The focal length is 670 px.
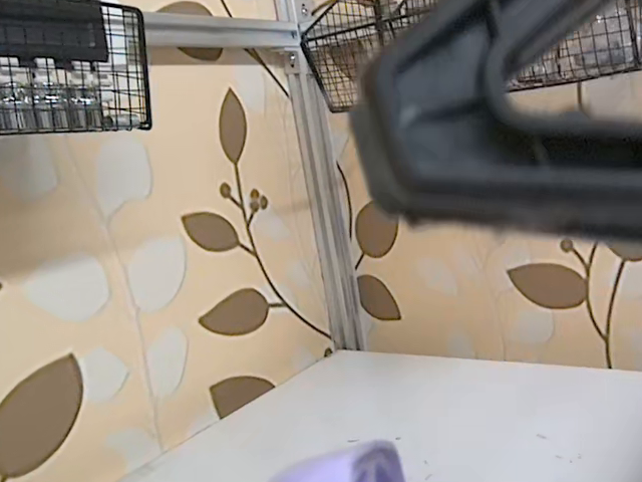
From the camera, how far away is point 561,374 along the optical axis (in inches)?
28.51

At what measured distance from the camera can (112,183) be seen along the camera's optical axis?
30.76 inches

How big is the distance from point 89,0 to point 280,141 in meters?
0.409

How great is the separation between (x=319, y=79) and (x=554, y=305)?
1.419 ft

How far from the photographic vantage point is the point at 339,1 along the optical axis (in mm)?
921

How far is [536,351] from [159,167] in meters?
0.498

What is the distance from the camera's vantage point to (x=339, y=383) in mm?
850

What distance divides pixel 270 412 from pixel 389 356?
184 millimetres

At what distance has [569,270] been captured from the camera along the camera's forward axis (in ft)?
2.611

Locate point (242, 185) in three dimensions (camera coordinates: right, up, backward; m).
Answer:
(-0.089, 0.062, -0.915)

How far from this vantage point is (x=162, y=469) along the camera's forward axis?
72.6 centimetres

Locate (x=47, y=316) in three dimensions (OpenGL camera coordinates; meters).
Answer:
(-0.250, -0.073, -0.725)

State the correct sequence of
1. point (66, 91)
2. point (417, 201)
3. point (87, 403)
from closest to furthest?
point (417, 201) < point (66, 91) < point (87, 403)

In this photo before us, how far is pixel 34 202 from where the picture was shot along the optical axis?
28.45 inches

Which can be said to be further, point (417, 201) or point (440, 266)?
point (440, 266)

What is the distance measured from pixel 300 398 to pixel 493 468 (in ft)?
1.051

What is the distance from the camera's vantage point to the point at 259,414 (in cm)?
81.1

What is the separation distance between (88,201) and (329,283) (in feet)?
1.193

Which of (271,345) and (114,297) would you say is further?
(271,345)

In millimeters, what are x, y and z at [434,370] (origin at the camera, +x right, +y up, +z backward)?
(146, -153, -830)

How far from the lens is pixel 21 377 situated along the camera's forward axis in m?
0.701

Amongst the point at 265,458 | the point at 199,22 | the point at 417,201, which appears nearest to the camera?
the point at 417,201
